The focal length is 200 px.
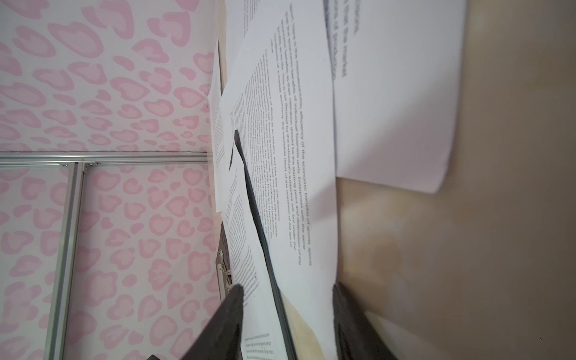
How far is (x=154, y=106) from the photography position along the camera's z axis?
55.9 centimetres

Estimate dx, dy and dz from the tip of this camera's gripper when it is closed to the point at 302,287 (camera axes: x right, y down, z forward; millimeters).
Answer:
(12, 14, 36)

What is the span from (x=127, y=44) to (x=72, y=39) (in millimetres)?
89

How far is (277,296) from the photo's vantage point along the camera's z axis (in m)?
0.167

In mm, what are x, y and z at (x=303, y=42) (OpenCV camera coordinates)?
(9, -72, 113)

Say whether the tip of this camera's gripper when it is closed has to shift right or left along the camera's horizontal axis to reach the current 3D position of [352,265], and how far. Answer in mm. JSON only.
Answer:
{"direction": "right", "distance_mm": 30}

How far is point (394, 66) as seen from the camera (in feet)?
0.213

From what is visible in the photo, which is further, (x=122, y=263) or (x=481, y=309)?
(x=122, y=263)

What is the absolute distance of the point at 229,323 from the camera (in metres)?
0.072

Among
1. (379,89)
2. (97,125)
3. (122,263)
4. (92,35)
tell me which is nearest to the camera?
(379,89)

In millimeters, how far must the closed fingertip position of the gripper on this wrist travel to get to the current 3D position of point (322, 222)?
38

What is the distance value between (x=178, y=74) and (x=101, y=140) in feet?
1.232

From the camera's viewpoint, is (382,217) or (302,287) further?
(302,287)

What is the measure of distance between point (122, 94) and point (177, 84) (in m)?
0.136

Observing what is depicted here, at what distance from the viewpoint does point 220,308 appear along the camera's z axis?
0.077m

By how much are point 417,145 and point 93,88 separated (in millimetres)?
676

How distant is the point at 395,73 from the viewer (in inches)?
2.56

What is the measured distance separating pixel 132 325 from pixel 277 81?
2.527 ft

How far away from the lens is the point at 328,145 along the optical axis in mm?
98

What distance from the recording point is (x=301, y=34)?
11.5 centimetres

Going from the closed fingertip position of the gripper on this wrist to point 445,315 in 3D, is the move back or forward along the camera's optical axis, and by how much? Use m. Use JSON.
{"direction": "back", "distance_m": 0.038}

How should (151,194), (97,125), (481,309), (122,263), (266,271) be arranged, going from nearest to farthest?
(481,309) < (266,271) < (97,125) < (122,263) < (151,194)

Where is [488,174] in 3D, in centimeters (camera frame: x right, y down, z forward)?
(4.6, -0.1, 4.6)

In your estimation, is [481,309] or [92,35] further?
[92,35]

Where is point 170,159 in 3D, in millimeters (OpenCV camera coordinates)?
(-436, -75, 761)

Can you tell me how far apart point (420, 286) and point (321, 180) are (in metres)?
0.058

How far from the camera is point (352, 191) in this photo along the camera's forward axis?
86mm
